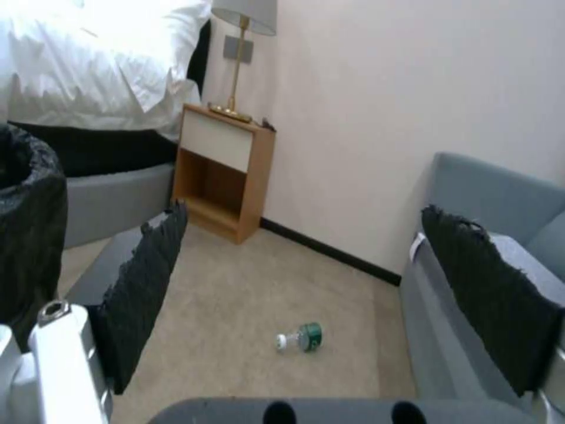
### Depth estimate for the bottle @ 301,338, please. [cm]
89.9 cm

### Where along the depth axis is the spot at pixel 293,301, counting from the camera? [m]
1.142 m

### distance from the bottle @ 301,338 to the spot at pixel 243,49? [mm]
1278 mm

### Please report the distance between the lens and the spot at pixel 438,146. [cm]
142.8 cm

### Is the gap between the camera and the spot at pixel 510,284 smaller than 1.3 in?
no

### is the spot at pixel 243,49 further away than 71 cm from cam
yes

